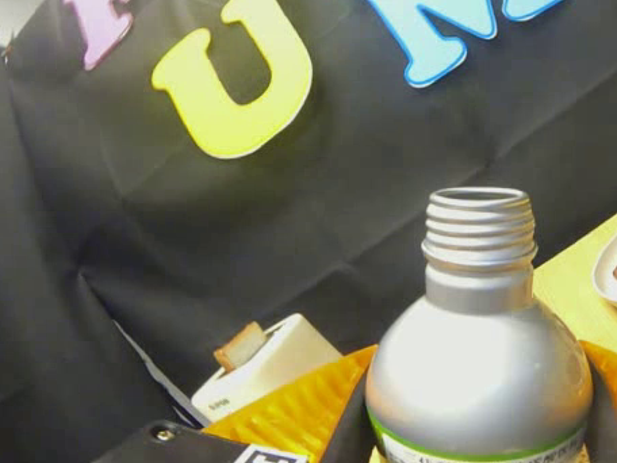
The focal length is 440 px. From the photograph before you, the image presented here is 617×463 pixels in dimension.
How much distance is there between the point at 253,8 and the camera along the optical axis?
69.1 centimetres

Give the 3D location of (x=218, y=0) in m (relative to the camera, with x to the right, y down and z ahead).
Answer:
(-0.208, -0.462, 0.718)

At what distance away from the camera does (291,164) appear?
71.4 cm

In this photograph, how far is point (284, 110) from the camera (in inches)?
27.57

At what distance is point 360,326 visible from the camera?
73.6cm

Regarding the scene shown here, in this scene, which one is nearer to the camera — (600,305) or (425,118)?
(600,305)

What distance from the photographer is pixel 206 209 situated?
790 mm

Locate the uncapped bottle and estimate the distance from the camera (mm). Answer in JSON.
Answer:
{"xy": [476, 387], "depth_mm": 93}

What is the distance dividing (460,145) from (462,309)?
0.569m

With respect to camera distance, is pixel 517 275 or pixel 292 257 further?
pixel 292 257

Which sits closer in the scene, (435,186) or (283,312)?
(435,186)

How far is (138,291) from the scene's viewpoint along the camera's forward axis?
2.949 feet

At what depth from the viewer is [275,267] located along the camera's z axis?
30.09 inches

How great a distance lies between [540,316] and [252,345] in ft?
1.522

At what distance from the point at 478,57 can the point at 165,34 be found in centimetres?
60.0

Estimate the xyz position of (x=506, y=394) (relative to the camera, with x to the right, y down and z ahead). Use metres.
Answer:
(0.042, 0.045, 0.090)

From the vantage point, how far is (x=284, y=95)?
69.6 centimetres

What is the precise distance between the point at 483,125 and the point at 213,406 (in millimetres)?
560
